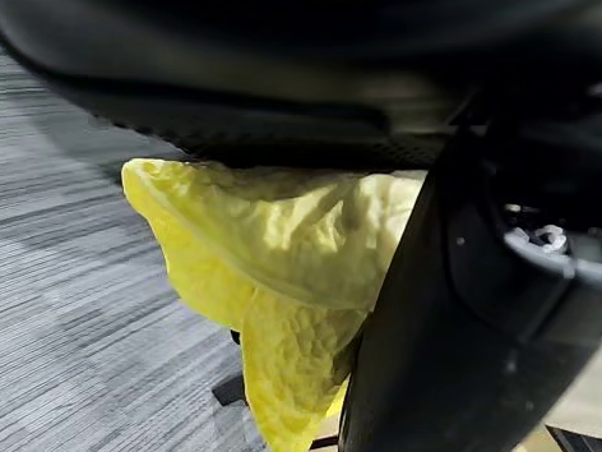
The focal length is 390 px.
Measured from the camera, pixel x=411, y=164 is 7.7 centimeters away.
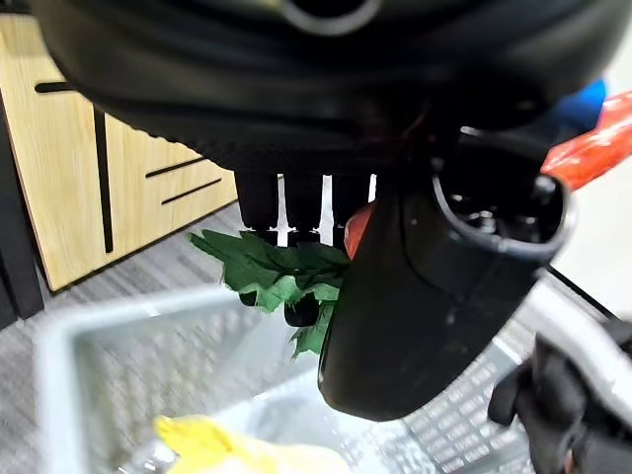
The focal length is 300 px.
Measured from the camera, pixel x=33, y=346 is 54.6 centimeters away.
